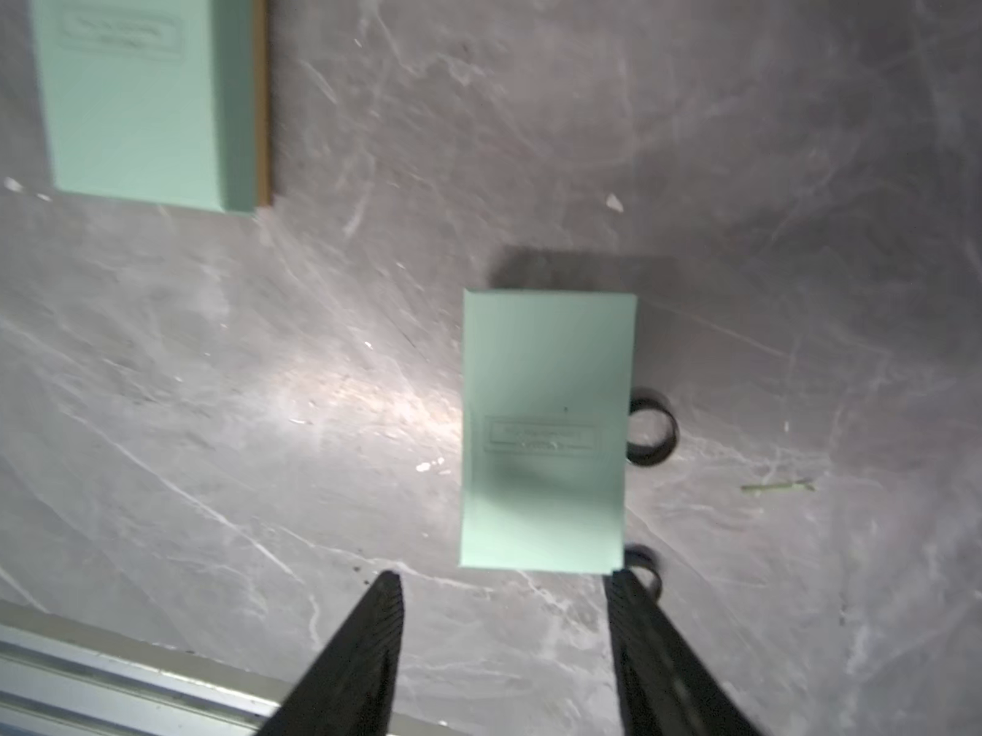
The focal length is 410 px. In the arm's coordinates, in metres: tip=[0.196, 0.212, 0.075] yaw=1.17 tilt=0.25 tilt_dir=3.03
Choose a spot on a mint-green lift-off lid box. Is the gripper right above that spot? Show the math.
Mint-green lift-off lid box: pixel (546, 343)
Spot straight below the gripper: (501, 522)
Error right in the image ≈ 0.012 m
Error up in the image ≈ 0.049 m
Image right, in the arm's axes = (cos(yaw), sin(yaw)) = (cos(1.17), sin(1.17)) = (0.390, 0.921)
Image up, in the arm's axes = (-sin(yaw), cos(yaw)) = (-0.921, 0.390)
Move = error right × image right + error up × image up = 0.012 × (0.390, 0.921) + 0.049 × (-0.921, 0.390) = (-0.040, 0.030) m
Target = tip + move = (0.196, 0.212) + (-0.040, 0.030) = (0.156, 0.242) m
Length of the move = √((-0.040)² + 0.030²) = 0.050 m
Lined up (within 0.02 m)? 0.050 ≥ 0.02, so no
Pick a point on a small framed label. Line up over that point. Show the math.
Small framed label: pixel (96, 29)
Spot straight below the gripper: (501, 522)
Error right in the image ≈ -0.108 m
Error up in the image ≈ 0.125 m
Image right, in the arm's axes = (cos(yaw), sin(yaw)) = (cos(1.17), sin(1.17)) = (0.390, 0.921)
Image up, in the arm's axes = (-sin(yaw), cos(yaw)) = (-0.921, 0.390)
Move = error right × image right + error up × image up = -0.108 × (0.390, 0.921) + 0.125 × (-0.921, 0.390) = (-0.157, -0.051) m
Target = tip + move = (0.196, 0.212) + (-0.157, -0.051) = (0.039, 0.161) m
Length of the move = √((-0.157)² + (-0.051)²) = 0.165 m
Already lined up (within 0.02 m)? 0.165 ≥ 0.02, so no
